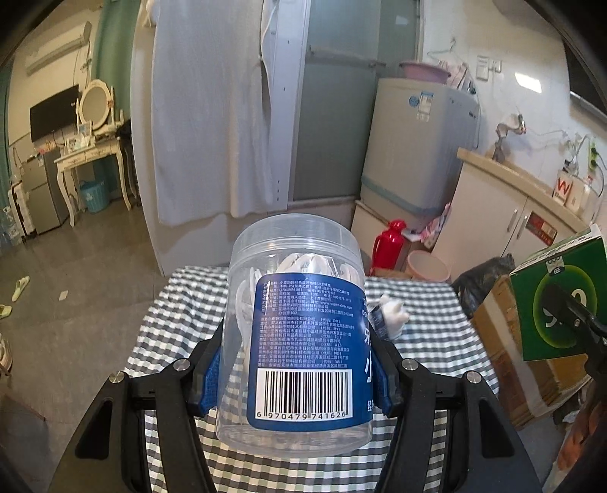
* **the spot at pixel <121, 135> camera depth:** 55.0 in
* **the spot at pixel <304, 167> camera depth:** 46.5 in
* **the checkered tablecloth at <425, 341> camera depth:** 12.8 in
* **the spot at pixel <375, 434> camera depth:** 8.4 in
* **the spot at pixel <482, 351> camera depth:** 11.5 in
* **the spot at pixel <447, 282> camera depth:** 38.0 in
